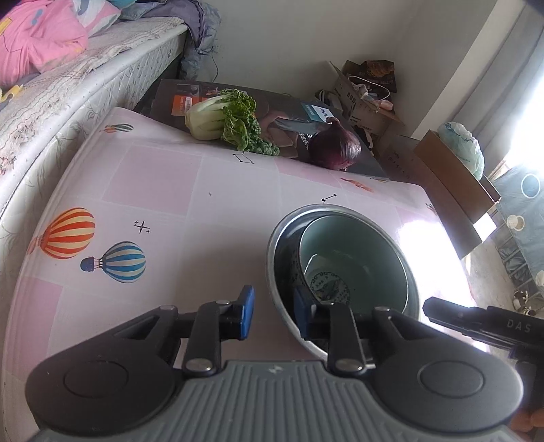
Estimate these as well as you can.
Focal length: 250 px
the point at column 408, row 254 range from camera ... 13.0 inches
the point at column 129, row 329 to the point at column 408, row 254 straight line ... 14.0 inches
distance camera to the point at column 373, row 219 ... 13.5 inches
depth at the point at column 406, row 308 ... 8.8 inches
sensor-to-point at column 306, row 227 distance ... 8.9 inches
measured depth of the point at column 313, row 227 ... 9.5 inches
